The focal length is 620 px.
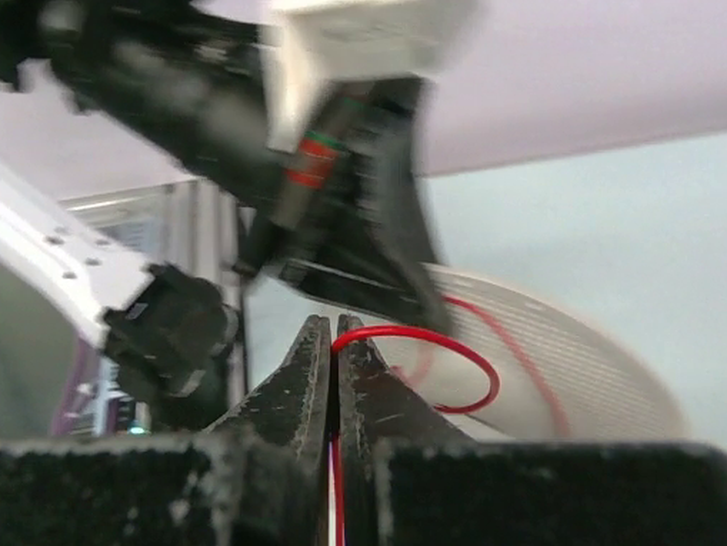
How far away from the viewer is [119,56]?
220mm

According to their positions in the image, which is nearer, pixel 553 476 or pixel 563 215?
pixel 553 476

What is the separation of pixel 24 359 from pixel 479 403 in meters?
0.471

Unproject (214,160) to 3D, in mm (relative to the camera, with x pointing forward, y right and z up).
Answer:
(230, -57, 43)

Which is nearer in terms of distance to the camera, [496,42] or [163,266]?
[163,266]

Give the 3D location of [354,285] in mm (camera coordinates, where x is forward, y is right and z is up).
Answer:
(270, -4, -5)

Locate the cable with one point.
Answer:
(442,338)

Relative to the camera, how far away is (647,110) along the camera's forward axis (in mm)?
782

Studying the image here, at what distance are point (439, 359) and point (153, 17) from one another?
0.188 metres

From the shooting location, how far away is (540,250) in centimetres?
63.0

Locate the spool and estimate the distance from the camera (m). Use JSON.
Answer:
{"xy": [569, 356], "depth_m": 0.259}

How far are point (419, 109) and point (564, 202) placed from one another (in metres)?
0.486

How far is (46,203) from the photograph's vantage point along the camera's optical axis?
431 mm

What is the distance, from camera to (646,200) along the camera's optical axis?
67.0 cm

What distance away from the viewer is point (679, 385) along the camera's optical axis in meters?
0.523

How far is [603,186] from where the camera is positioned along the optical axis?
2.265ft

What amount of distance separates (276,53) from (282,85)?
0.034 feet

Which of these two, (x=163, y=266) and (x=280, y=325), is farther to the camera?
(x=280, y=325)

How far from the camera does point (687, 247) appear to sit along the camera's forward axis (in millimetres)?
624
